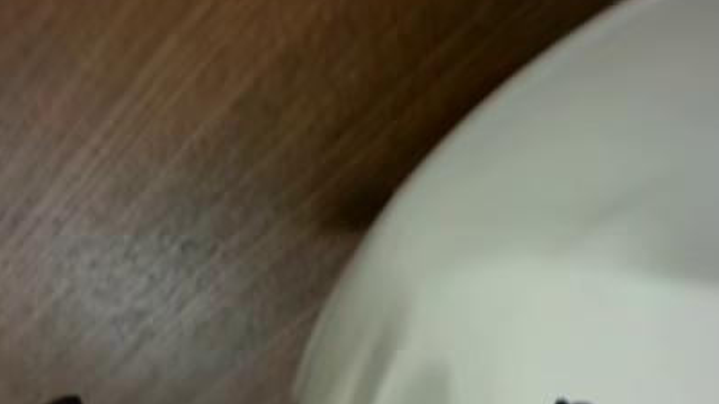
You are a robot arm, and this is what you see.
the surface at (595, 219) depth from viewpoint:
13.0 cm.
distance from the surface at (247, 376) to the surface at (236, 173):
5.4 cm.
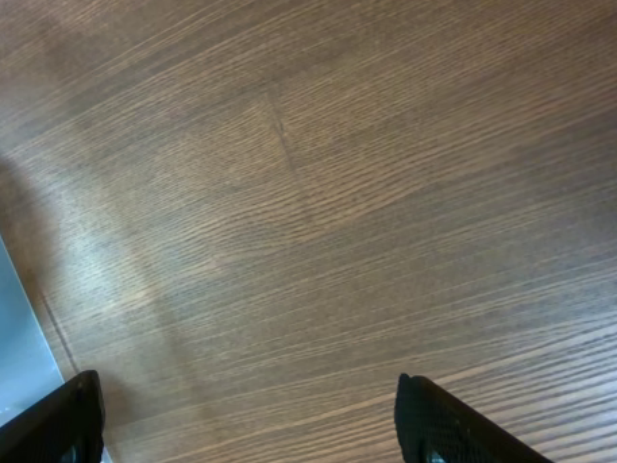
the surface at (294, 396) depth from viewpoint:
31.1 cm.
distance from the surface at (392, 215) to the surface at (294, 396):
14.4 cm.
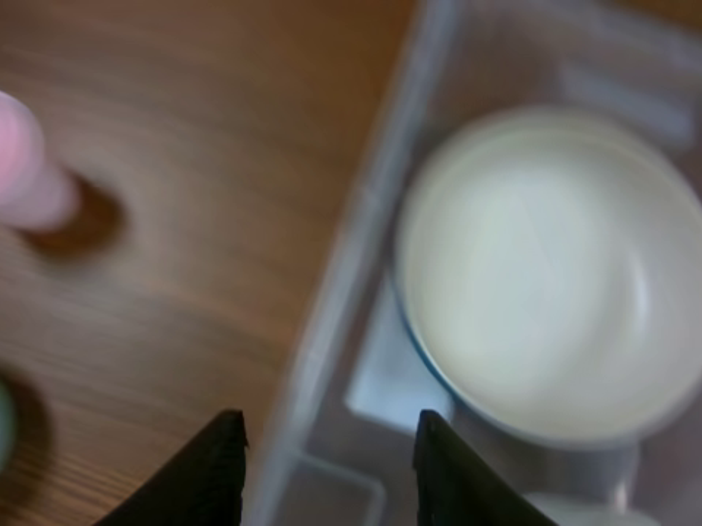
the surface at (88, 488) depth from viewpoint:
30.7 cm.
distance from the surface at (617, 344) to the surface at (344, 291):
18.9 cm.
